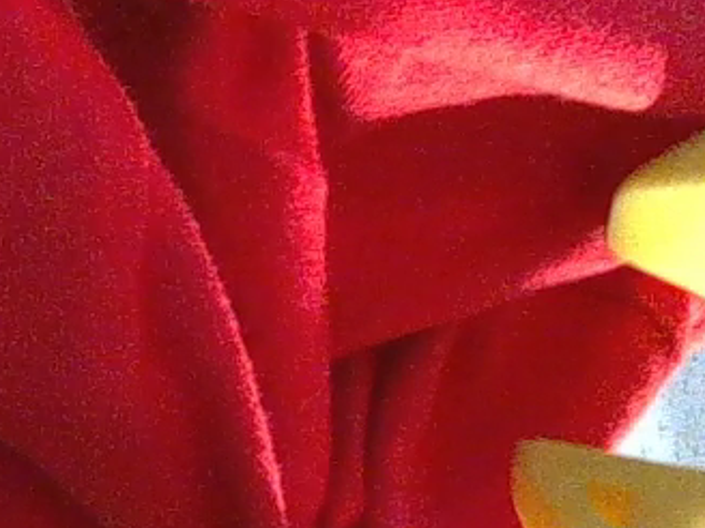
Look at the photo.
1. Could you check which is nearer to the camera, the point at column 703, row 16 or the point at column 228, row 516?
the point at column 228, row 516
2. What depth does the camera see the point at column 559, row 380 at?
~13.2 centimetres
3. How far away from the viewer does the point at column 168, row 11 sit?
~9.4 centimetres
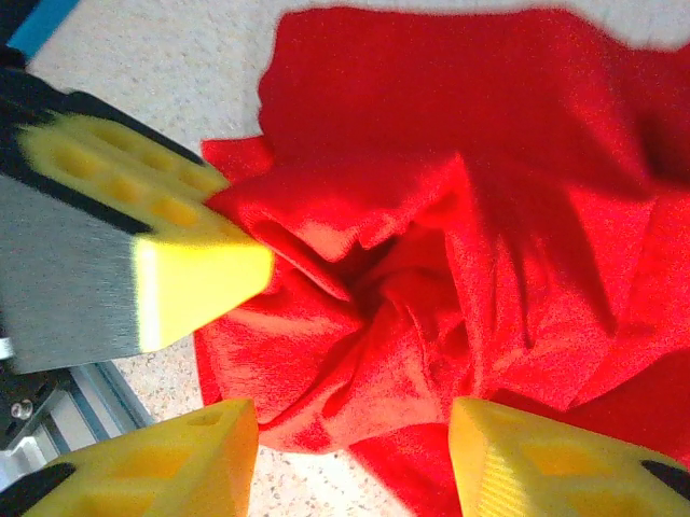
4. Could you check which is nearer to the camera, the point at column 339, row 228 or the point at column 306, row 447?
the point at column 339, row 228
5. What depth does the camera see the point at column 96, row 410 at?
~29.3 centimetres
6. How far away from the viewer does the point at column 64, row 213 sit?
~8.4 centimetres
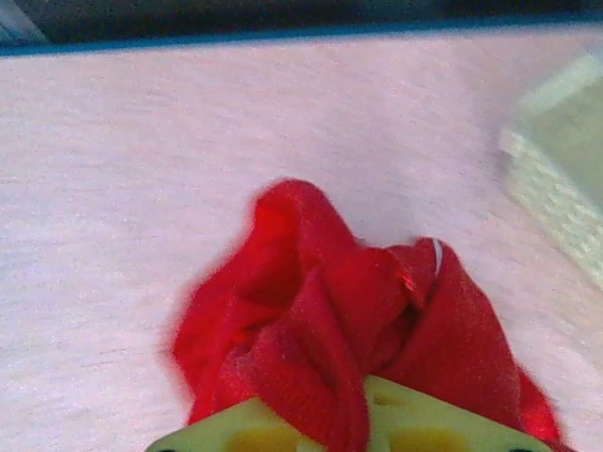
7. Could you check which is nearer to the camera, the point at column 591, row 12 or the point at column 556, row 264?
the point at column 556, row 264
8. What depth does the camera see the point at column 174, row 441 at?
~6.8 centimetres
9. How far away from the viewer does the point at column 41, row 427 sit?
~33.4 centimetres
